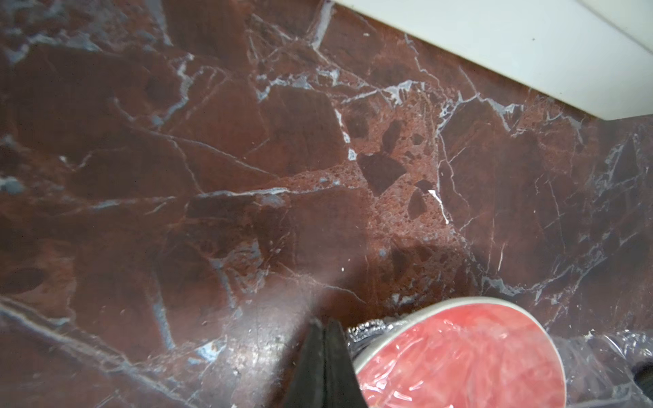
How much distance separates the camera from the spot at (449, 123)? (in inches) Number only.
5.9

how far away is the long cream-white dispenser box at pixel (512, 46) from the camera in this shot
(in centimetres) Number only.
12.7

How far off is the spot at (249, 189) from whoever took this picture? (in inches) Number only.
4.5

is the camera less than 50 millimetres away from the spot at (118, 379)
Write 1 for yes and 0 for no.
0

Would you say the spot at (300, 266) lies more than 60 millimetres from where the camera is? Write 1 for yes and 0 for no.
1

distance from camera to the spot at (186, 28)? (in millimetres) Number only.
101

